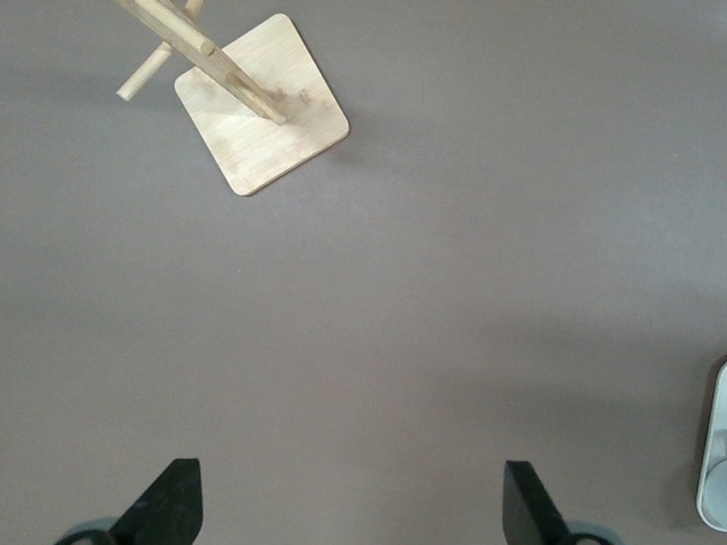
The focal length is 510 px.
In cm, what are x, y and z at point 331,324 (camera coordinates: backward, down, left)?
(-64.0, 6.5, 3.9)

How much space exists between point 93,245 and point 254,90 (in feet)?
1.046

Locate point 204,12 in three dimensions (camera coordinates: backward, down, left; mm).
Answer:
(-636, -313, 191)

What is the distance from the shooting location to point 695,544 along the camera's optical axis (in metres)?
0.607

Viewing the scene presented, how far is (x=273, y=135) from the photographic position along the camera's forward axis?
2.056 ft

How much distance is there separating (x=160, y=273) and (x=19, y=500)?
0.377 metres

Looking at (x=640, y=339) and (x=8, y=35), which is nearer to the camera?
(x=640, y=339)

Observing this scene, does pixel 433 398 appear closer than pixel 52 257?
Yes

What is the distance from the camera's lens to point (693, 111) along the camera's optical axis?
582 mm

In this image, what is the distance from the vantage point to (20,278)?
67.9 centimetres

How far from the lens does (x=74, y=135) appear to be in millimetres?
661

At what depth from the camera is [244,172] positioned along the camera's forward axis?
2.075 ft

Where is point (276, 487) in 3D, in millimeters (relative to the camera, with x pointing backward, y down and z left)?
(-659, 280, 113)

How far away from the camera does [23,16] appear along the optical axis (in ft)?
2.163

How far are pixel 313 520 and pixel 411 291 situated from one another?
326 mm

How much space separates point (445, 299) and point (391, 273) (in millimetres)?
74

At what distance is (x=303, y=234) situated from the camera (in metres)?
0.638

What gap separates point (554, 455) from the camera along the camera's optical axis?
61.9 centimetres

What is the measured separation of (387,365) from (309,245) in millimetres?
178

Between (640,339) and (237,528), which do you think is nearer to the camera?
(640,339)

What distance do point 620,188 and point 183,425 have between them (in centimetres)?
61.9
